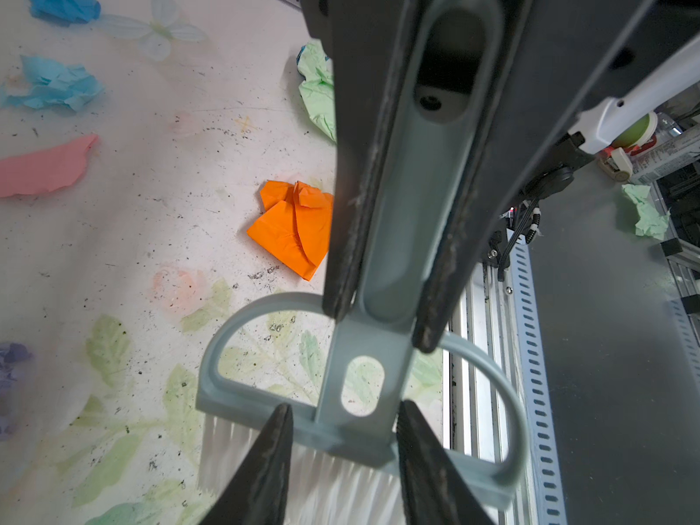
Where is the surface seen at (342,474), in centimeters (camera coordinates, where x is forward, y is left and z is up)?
(9.4, 0.2, -6.2)

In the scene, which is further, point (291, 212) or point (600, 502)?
point (600, 502)

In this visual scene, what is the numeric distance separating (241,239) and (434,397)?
0.834 ft

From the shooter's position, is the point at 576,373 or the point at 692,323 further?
the point at 692,323

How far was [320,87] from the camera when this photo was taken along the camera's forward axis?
0.383 metres

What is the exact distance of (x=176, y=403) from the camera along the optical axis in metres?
0.236

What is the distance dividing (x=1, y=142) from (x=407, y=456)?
394mm

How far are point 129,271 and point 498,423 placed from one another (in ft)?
1.311

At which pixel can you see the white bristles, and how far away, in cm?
(337, 486), 9.4 cm

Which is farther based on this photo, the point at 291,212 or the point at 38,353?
the point at 291,212

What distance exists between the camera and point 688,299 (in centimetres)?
54.6

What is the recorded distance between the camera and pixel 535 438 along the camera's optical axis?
343 millimetres

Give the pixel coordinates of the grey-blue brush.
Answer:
(373, 341)

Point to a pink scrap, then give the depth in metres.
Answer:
(19, 171), 0.247 metres

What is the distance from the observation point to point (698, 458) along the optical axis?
0.425 meters

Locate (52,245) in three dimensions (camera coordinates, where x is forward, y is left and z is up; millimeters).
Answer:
(241, 246, 14)

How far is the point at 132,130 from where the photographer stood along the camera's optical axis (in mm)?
298

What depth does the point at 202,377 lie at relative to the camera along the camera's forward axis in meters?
0.102

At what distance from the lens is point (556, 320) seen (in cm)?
42.1

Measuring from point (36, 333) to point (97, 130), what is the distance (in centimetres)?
18.4
